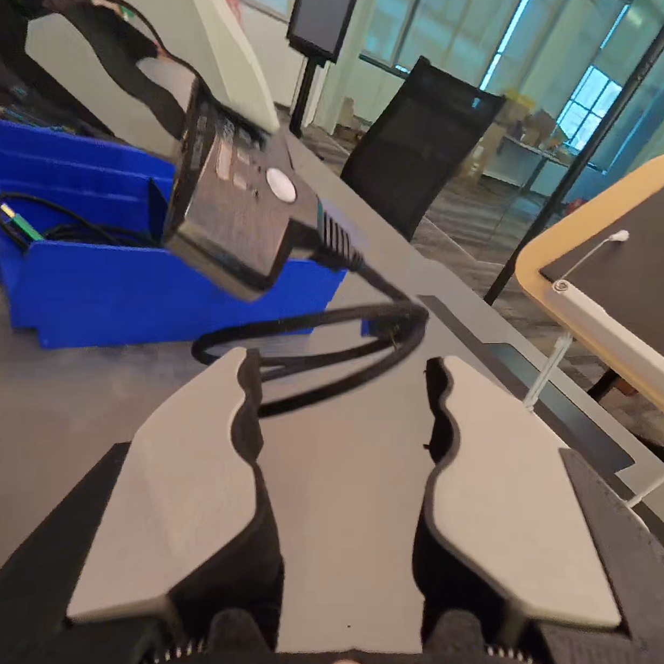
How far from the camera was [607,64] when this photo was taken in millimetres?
5103

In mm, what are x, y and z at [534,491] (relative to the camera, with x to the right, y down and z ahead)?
(37, 31, 75)

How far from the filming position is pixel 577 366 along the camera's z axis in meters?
2.60

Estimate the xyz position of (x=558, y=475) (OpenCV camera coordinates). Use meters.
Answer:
(0.044, 0.029, 0.079)

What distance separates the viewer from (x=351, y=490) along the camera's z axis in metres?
0.35

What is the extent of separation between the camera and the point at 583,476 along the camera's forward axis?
0.257 ft

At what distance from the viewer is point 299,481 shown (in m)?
0.34

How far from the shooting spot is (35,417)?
11.95 inches

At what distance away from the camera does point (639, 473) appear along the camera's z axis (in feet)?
1.75

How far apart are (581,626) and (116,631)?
63 mm

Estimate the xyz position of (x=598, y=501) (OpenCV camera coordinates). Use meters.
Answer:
(0.048, 0.032, 0.073)

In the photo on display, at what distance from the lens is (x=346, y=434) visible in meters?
0.40

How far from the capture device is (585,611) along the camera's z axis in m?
0.06
